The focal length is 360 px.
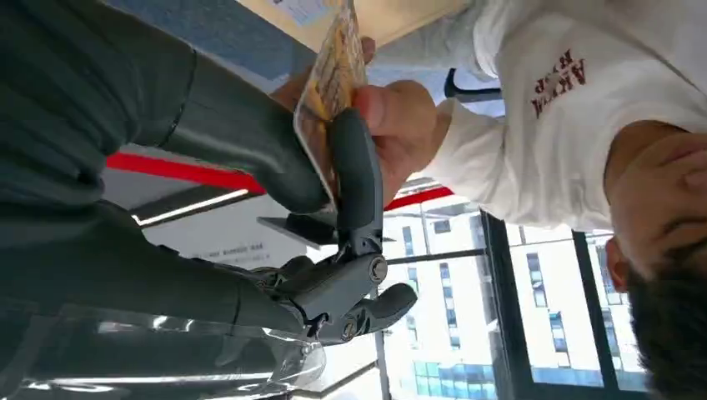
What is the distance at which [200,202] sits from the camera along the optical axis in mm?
3882

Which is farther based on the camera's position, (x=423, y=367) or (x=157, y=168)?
(x=423, y=367)

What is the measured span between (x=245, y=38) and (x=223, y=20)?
0.152 meters

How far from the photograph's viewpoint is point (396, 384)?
368.0 cm

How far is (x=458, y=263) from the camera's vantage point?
3.559 metres

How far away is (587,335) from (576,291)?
1.099ft

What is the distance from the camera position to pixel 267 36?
1.754 meters

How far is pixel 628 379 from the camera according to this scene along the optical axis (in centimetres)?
258.1

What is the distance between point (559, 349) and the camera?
284.3 centimetres

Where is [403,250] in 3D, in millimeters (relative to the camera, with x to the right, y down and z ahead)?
(537, 517, 3906)

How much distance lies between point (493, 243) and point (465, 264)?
0.438m

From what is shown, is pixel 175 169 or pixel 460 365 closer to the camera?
pixel 175 169

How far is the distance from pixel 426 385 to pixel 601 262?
1.963m

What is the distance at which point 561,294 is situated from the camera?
2.889 meters

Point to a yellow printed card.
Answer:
(329, 79)

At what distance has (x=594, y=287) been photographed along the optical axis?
9.050 ft

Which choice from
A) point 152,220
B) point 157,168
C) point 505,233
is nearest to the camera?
point 157,168

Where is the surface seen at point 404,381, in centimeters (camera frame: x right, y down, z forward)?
(51.4, 182.1, 365.7)
